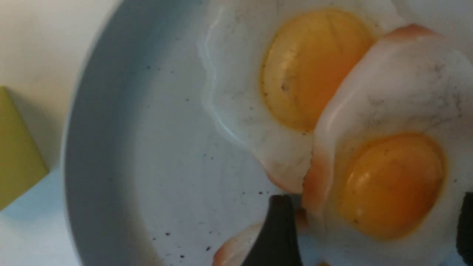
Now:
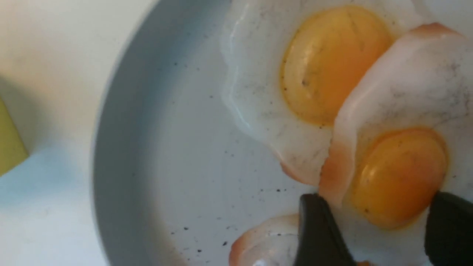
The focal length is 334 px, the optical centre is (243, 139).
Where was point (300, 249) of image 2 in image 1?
on the gripper
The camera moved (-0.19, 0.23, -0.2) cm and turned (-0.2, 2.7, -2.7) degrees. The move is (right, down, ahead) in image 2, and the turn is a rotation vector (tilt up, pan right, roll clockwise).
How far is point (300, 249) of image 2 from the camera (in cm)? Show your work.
Same point in image 1: it moves with the camera, so can't triangulate
Depth by eye ≈ 8.6 cm
